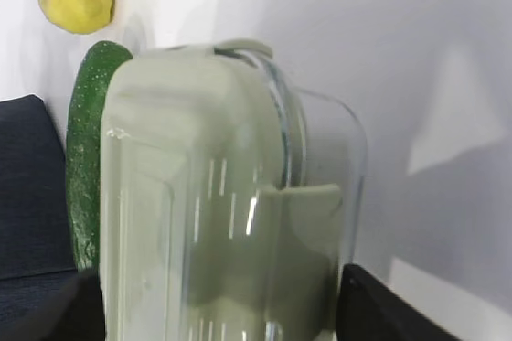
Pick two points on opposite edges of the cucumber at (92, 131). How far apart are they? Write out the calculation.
Physical span ≈ 14.2 cm
Opposite edges: (73, 252), (107, 41)
Span in the image = √((107 − 73)² + (252 − 41)²) = 214 px
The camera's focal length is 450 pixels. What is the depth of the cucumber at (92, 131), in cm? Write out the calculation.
Distance from the camera = focal length × physical span ÷ span in the image = 450 × 14.2 ÷ 214 = 29.9 cm
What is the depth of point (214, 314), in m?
0.114
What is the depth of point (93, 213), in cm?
29.4
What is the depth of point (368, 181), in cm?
14.9
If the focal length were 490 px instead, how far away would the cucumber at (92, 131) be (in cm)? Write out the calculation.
Distance from the camera = focal length × physical span ÷ span in the image = 490 × 14.2 ÷ 214 = 32.5 cm
